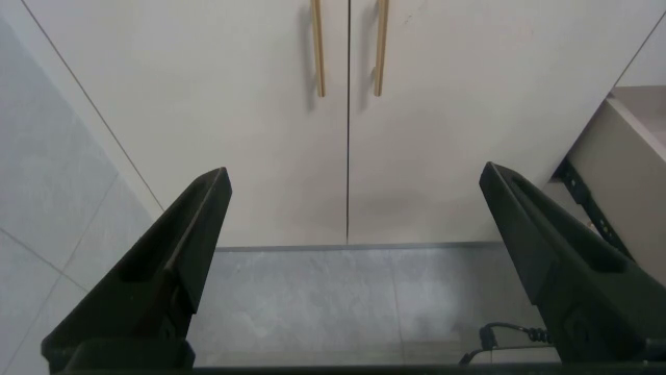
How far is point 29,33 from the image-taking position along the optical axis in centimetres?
41.4

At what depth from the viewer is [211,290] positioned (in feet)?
2.73

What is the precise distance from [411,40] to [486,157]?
0.28 metres

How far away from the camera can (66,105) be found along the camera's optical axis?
19.11 inches

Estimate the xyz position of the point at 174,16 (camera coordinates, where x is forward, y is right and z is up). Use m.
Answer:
(0.404, -0.189, 0.210)

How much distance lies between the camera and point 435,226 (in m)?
0.78

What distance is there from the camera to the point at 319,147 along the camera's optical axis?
578 mm

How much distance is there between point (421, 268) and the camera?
887 millimetres

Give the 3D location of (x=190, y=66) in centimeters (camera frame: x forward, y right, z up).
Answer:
(45.4, -18.9, 16.8)

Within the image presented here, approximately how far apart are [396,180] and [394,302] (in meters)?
0.34

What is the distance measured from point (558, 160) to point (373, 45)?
434 millimetres

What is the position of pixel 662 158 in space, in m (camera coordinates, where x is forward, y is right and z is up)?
(0.462, 0.453, 0.045)

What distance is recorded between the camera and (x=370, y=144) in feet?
1.90

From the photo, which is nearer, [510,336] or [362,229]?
[510,336]

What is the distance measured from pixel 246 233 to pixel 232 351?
0.26 m

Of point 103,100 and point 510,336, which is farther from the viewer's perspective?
point 510,336

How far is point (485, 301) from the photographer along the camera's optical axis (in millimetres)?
832

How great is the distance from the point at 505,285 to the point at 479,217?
0.24m

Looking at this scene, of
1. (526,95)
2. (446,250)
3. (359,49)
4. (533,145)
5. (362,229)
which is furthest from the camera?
(446,250)

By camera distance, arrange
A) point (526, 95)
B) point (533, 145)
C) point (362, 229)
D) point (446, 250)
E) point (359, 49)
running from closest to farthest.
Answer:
point (359, 49), point (526, 95), point (533, 145), point (362, 229), point (446, 250)

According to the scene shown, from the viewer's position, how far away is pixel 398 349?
2.500ft

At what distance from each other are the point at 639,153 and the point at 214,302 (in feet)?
2.82

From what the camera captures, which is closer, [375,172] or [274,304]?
[375,172]
